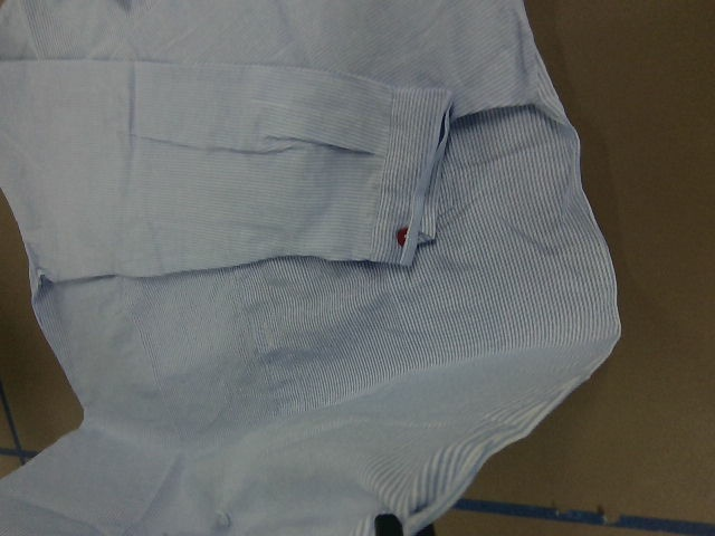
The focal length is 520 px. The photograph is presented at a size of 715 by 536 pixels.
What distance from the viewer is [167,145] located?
0.435 m

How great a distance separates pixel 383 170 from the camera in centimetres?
36.0

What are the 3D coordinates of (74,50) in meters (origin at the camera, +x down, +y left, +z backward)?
(-0.191, 0.252, -0.455)

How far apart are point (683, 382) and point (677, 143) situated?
14.5 centimetres

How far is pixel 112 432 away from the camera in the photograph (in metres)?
0.517

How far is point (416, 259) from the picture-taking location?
36.6cm

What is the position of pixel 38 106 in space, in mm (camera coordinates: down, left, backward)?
(-151, 303, -488)

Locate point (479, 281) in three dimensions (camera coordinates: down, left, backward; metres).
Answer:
(0.011, -0.082, -0.352)

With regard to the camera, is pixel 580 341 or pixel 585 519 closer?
pixel 580 341

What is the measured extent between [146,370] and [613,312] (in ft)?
1.356

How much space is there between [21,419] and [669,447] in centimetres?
66.9

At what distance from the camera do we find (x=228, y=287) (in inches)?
17.29

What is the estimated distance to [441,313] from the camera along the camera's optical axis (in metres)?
0.366

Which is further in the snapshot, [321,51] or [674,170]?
[321,51]

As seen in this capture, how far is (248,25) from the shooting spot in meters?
0.379

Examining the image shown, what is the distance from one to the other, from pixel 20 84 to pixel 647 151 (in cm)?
53.7

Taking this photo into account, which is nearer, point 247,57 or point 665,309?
point 665,309

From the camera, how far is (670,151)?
0.294 m

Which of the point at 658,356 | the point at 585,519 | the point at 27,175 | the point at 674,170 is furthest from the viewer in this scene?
the point at 27,175

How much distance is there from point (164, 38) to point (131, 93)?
0.058 metres

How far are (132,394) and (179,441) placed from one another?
0.240 ft

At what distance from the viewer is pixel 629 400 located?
33.3 centimetres

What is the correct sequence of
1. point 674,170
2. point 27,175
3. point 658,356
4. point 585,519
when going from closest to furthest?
point 674,170 < point 658,356 < point 585,519 < point 27,175
